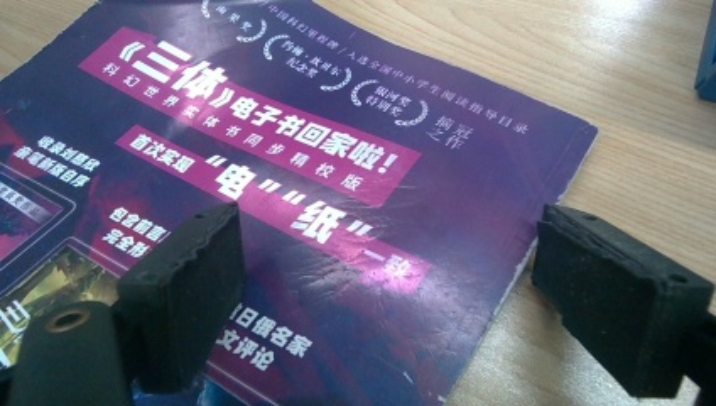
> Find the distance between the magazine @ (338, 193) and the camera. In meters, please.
0.111m
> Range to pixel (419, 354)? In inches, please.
3.4in
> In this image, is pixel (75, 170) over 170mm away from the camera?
No
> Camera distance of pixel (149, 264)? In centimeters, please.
6.2cm
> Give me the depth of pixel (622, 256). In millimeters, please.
63mm
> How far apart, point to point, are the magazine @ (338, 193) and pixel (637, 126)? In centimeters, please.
10.4cm
